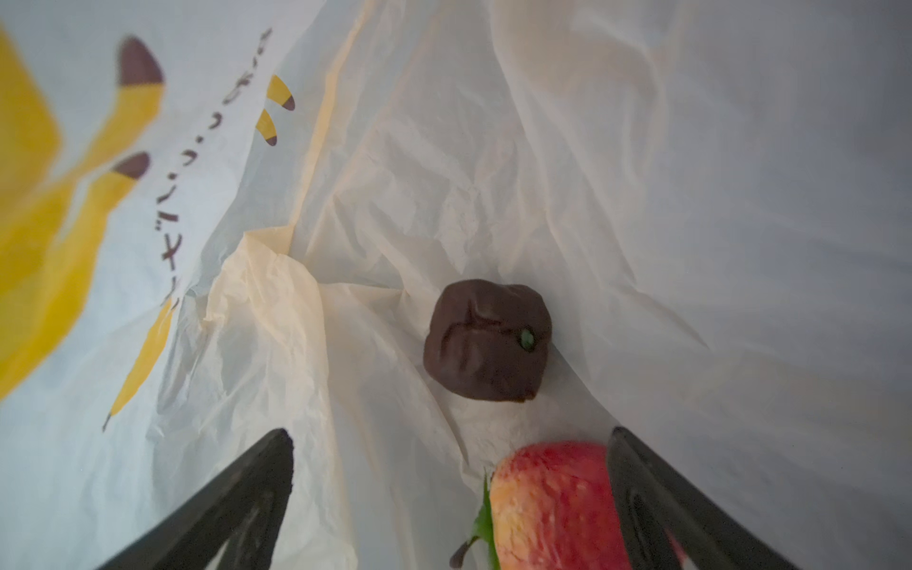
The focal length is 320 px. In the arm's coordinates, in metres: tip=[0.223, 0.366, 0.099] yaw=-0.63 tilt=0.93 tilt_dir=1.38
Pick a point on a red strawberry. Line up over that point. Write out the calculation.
Red strawberry: at (553, 508)
Going straight down, the gripper lands at: (533, 435)
Gap right in the picture ~ 0.018 m
Gap up in the picture ~ -0.019 m
Picture right, in the arm's axes = (cos(yaw), sin(yaw)) = (cos(-0.63), sin(-0.63)) = (0.808, -0.589)
Picture up, in the arm's axes = (-sin(yaw), cos(yaw)) = (0.589, 0.808)
Move = gap right * picture right + gap up * picture up = 0.018 * (0.808, -0.589) + (-0.019) * (0.589, 0.808) = (0.003, -0.026) m
Target = tip + move = (0.223, 0.366) + (0.003, -0.026) = (0.226, 0.340) m
Length of the move = sqrt(0.003**2 + (-0.026)**2) = 0.026 m
Lined up to begin with (within 0.02 m)? 0.026 >= 0.02, so no
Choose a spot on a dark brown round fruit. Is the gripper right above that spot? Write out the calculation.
Dark brown round fruit: at (488, 341)
Going straight down, the gripper lands at: (533, 435)
Gap right in the picture ~ -0.003 m
Gap up in the picture ~ 0.038 m
Picture right, in the arm's axes = (cos(yaw), sin(yaw)) = (cos(-0.63), sin(-0.63)) = (0.808, -0.589)
Picture up, in the arm's axes = (-sin(yaw), cos(yaw)) = (0.589, 0.808)
Move = gap right * picture right + gap up * picture up = -0.003 * (0.808, -0.589) + 0.038 * (0.589, 0.808) = (0.020, 0.032) m
Target = tip + move = (0.223, 0.366) + (0.020, 0.032) = (0.243, 0.398) m
Length of the move = sqrt(0.020**2 + 0.032**2) = 0.038 m
Lined up (within 0.02 m)? 0.038 >= 0.02, so no
